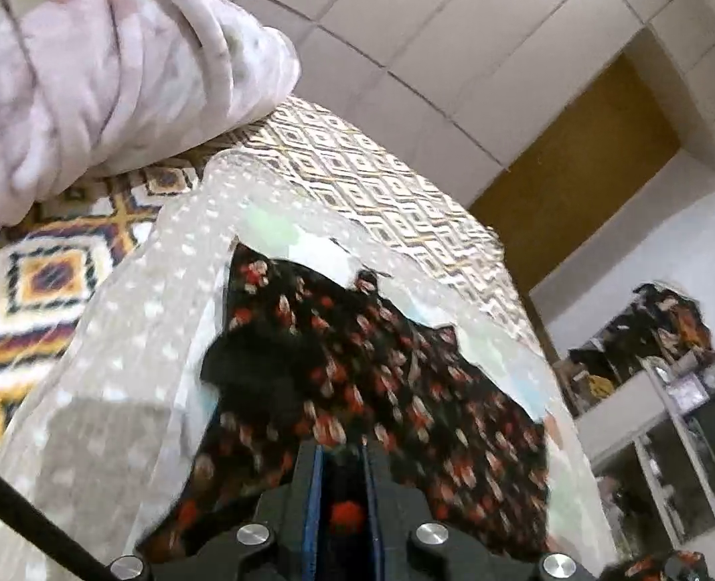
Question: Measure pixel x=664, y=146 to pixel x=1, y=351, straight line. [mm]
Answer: It comes to 3961 mm.

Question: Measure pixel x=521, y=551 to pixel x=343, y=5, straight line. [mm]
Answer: It comes to 2219 mm.

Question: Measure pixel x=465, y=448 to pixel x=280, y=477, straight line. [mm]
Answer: It comes to 223 mm.

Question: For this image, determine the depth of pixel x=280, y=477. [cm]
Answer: Maybe 25.1 cm.

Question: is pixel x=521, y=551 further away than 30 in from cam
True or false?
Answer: false

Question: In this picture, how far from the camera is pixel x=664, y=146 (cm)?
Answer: Looks like 262.5 cm.

